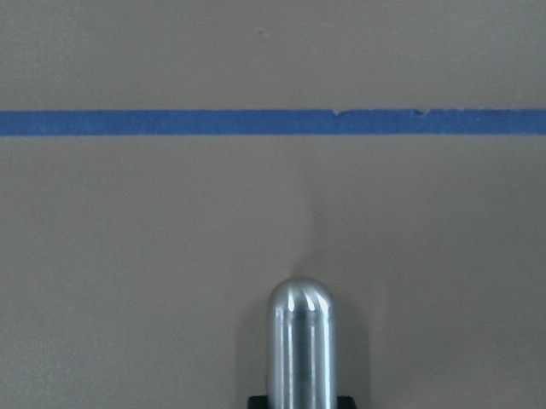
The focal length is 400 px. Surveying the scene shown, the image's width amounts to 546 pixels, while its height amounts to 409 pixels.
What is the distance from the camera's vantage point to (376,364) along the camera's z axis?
0.520ft

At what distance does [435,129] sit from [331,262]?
0.216 feet

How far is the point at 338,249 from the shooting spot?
0.157m

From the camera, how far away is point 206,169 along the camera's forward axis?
0.514 ft

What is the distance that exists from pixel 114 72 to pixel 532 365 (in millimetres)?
203

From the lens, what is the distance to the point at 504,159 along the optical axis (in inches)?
6.08

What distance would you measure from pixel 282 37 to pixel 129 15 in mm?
60

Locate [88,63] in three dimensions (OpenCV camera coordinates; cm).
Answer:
(-7.3, -5.6, 15.5)

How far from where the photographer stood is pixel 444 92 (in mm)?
154

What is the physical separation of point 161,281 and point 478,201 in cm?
12.9

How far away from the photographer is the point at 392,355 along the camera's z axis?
0.158m

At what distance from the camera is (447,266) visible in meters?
0.157

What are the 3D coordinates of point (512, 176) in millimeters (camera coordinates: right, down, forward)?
(93, -12, 155)

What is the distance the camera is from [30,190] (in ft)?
0.519

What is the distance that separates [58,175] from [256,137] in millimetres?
80

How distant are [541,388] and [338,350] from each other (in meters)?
0.083

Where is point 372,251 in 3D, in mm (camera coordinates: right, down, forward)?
(39, 18, 157)

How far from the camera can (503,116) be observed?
0.504ft
